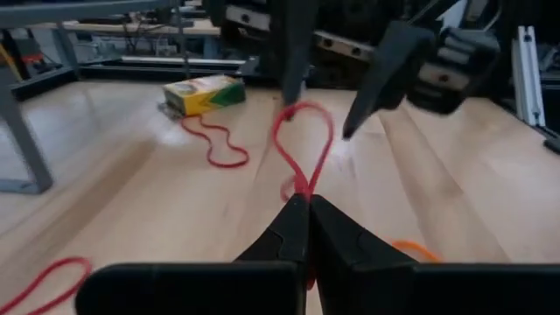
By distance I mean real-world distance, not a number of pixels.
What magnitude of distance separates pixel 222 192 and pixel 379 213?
0.13 m

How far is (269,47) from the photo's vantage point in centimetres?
20.1

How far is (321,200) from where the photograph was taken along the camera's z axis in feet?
0.33

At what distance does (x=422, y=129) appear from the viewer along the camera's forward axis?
355mm

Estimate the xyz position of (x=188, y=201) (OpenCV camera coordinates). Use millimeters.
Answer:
(-77, 34, 233)

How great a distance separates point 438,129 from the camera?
0.35 m

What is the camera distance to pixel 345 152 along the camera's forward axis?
305 millimetres

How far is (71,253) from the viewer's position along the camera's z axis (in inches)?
7.35

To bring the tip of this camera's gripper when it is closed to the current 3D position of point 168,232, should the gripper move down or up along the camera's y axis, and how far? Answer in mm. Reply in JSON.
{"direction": "down", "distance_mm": 33}

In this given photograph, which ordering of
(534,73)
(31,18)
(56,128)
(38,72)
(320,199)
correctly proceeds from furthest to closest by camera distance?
(38,72), (534,73), (56,128), (31,18), (320,199)

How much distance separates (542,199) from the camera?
24.1cm

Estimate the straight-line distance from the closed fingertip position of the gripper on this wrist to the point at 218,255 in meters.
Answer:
0.10

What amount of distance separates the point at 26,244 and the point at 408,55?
0.28m

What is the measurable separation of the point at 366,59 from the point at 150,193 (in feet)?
0.66

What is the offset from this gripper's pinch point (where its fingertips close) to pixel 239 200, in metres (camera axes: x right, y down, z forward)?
(-0.046, 0.015, 0.126)

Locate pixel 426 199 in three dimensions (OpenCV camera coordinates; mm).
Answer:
(122, 34, 239)

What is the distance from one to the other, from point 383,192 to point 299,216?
7.18 inches

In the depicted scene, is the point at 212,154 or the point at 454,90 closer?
the point at 454,90

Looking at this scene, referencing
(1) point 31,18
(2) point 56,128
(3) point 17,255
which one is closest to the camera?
(3) point 17,255

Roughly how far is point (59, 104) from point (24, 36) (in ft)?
8.67

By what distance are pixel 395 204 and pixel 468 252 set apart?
60 millimetres

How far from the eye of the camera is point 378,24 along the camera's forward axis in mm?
189

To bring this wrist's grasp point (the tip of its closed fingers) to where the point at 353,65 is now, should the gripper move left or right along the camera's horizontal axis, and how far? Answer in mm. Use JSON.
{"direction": "right", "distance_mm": 41}

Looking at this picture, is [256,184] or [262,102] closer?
[256,184]

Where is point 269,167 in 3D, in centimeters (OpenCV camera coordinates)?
(-1.2, 0.7, 27.7)

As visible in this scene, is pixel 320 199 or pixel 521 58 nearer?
pixel 320 199

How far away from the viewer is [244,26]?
201mm
